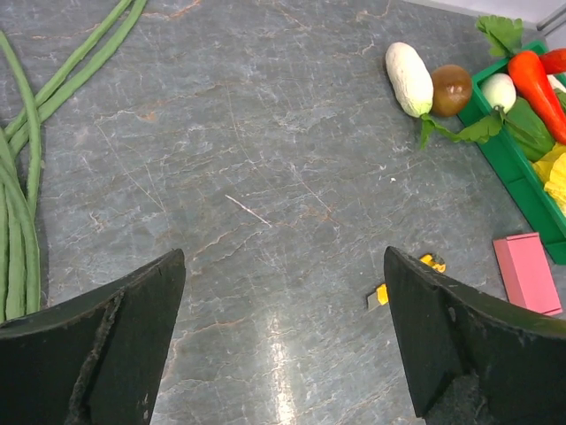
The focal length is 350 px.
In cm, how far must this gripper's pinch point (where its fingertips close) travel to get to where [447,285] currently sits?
6.9

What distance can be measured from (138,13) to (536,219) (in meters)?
0.688

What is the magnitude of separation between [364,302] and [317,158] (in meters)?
0.206

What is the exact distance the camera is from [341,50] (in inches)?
21.86

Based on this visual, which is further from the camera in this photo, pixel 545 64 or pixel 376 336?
pixel 545 64

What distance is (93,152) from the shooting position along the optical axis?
0.390 metres

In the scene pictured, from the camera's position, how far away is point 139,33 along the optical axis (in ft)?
1.458

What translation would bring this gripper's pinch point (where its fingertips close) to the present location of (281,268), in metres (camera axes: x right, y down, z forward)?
(-0.006, 0.049, 0.283)

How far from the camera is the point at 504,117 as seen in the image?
1.691 ft

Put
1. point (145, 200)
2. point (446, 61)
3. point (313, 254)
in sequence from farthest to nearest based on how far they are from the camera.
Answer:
point (446, 61) → point (313, 254) → point (145, 200)

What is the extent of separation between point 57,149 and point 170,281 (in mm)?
339

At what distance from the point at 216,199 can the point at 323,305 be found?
0.189m

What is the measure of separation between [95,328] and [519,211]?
69.3 centimetres

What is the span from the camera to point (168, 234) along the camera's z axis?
1.300 ft

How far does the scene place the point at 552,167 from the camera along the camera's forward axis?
51.6 cm

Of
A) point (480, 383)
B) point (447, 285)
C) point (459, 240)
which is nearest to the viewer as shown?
point (480, 383)

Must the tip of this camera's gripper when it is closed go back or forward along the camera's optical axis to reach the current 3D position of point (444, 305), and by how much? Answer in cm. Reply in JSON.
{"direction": "back", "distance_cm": 5.6}

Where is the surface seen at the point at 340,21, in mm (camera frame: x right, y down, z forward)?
(87, -317, 570)

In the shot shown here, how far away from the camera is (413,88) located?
52.8 cm

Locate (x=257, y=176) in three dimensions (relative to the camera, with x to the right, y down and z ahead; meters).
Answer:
(-0.040, -0.048, 0.451)

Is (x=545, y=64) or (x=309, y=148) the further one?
(x=545, y=64)

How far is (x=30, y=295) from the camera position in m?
0.318

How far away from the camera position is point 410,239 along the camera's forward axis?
0.509 m

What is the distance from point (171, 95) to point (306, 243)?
25.6 centimetres

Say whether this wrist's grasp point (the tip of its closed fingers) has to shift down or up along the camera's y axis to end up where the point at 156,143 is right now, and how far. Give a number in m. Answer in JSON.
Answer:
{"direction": "up", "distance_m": 0.103}

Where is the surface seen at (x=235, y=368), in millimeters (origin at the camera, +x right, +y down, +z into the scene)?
(-59, 173, 385)

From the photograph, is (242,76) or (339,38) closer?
(242,76)
